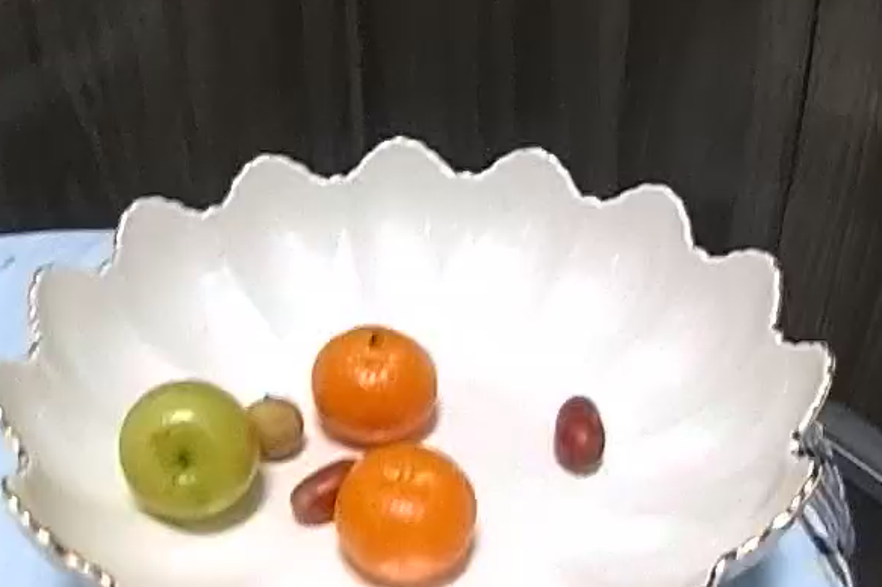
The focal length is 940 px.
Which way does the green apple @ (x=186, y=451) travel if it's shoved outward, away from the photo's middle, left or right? left
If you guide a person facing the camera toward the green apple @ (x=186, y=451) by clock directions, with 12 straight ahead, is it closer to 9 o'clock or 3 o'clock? 3 o'clock
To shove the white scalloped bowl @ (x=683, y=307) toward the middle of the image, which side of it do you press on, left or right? right
